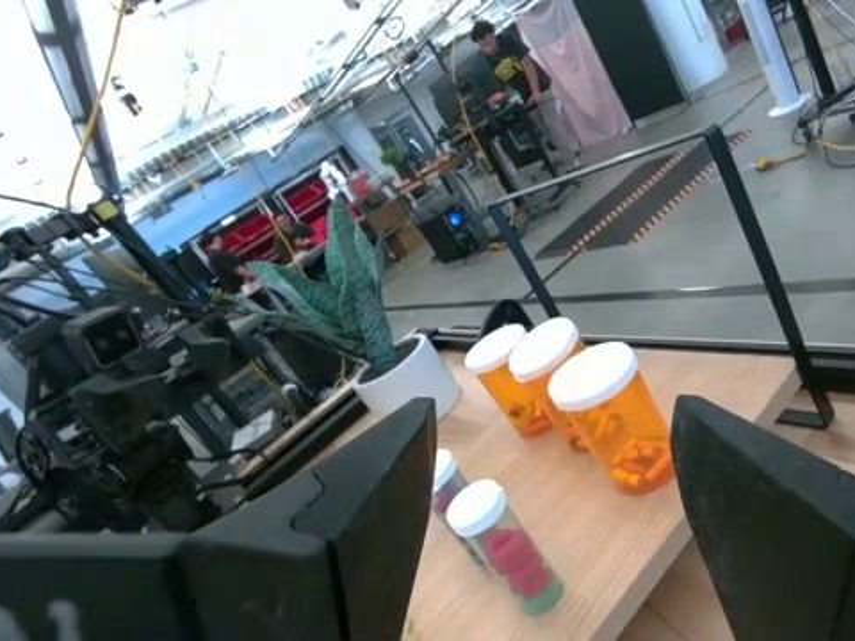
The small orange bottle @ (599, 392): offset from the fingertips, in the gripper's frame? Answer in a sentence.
Using the gripper's own axes, the move from the fingertips to the small orange bottle @ (599, 392) is 3.5 cm right, 6.8 cm down and 14.4 cm forward.

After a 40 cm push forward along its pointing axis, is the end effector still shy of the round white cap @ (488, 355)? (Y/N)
N

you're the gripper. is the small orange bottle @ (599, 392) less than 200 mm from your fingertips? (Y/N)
Y

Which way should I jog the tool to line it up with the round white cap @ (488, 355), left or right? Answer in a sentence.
The round white cap @ (488, 355) lies to the gripper's left.

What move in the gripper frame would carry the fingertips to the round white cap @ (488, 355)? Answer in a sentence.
The fingertips will meet the round white cap @ (488, 355) after a gripper-frame move of 1.9 cm left, 9.6 cm down and 25.2 cm forward.

